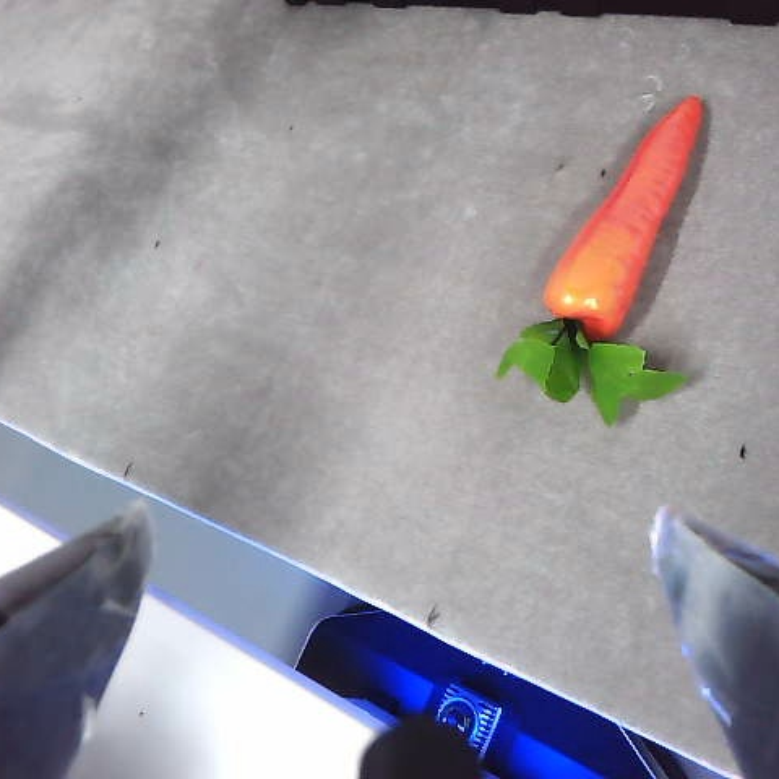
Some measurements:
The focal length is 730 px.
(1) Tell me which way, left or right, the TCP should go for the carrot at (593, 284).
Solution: right
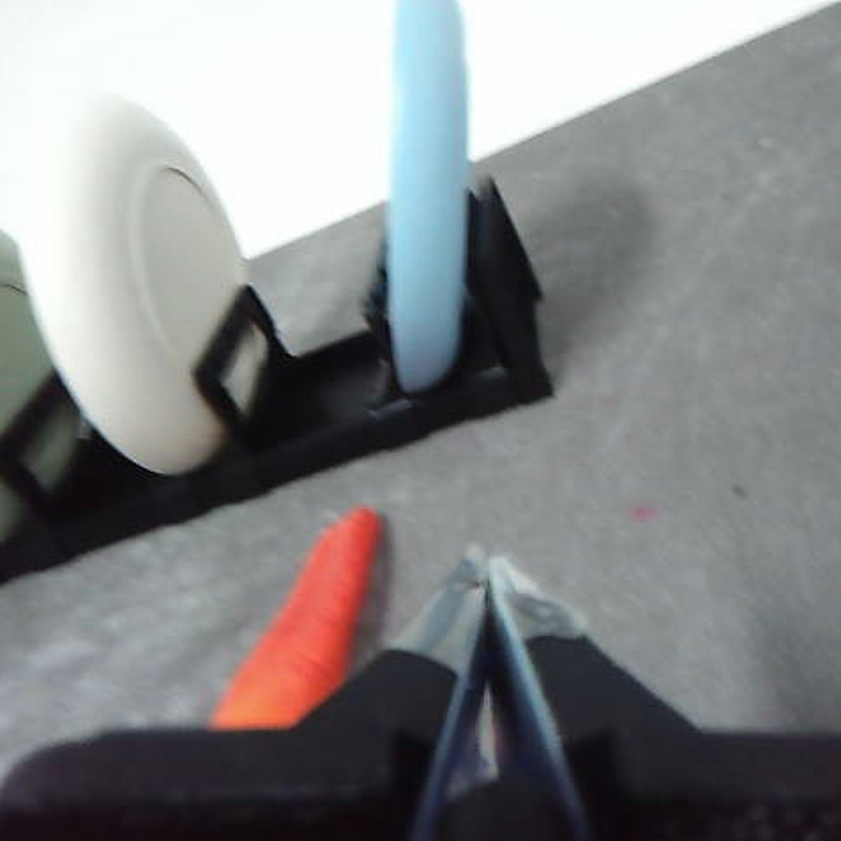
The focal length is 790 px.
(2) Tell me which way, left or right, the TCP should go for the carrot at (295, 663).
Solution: left
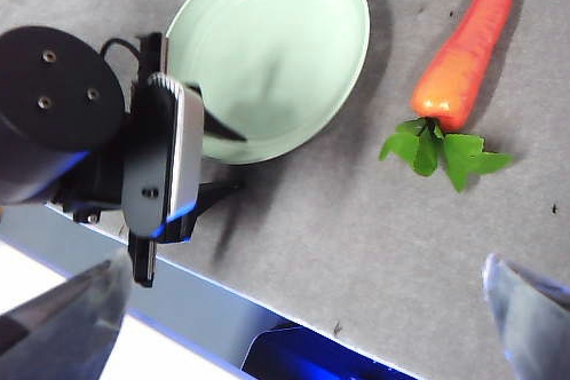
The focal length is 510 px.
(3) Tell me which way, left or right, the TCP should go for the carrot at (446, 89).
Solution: right
